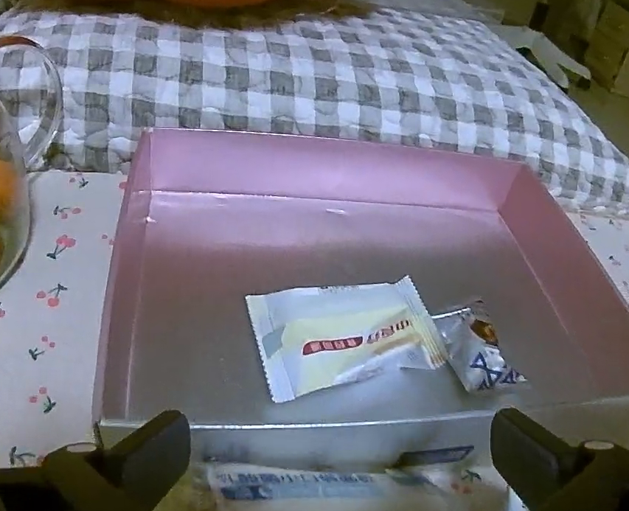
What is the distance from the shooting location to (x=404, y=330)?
0.245 m

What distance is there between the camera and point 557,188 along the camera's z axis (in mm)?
419

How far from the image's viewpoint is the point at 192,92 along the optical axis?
0.337m

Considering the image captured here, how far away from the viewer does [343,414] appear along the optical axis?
22.3 cm

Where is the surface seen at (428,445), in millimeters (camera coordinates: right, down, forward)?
(42, 71, 193)

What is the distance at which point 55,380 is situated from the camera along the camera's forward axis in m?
0.219

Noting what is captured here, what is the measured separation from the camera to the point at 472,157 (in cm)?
35.1

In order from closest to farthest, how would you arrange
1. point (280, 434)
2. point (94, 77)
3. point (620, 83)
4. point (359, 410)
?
point (280, 434)
point (359, 410)
point (94, 77)
point (620, 83)

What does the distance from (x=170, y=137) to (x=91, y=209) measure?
0.207 ft

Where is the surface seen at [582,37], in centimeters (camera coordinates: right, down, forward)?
(116.7, -98.3, 208.6)

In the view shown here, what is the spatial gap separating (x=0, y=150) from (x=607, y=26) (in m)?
2.408

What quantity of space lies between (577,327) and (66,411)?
0.887 ft

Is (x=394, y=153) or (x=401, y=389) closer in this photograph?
(x=401, y=389)

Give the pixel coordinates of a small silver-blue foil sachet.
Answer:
(480, 354)

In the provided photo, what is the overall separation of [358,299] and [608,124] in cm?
178.2

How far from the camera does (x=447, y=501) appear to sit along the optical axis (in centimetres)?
17.4

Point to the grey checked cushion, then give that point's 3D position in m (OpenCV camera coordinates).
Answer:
[315,85], at (0.000, -0.115, 0.360)

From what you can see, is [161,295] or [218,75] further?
[218,75]

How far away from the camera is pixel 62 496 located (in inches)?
3.01
